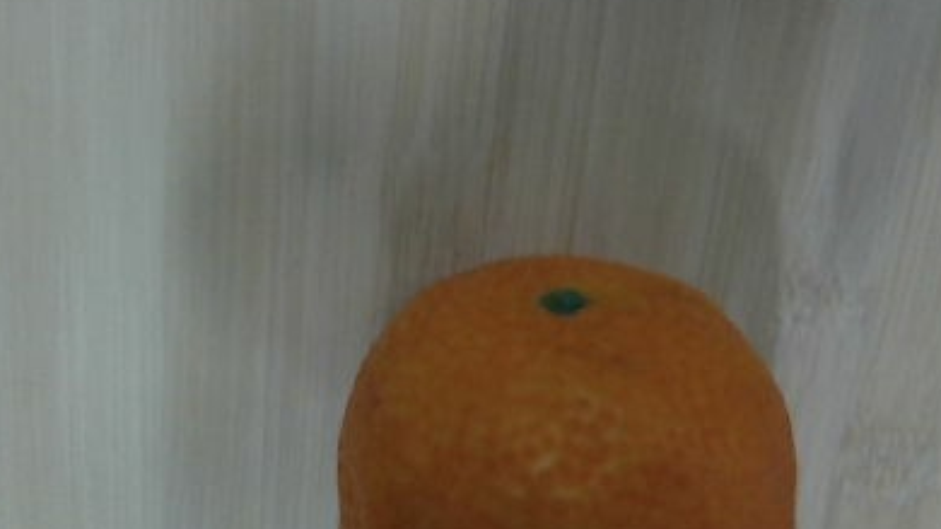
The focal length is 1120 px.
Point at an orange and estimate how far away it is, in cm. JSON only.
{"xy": [565, 443], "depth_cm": 15.0}
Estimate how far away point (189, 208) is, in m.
0.20
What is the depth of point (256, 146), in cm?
19.5
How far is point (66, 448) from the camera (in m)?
0.21
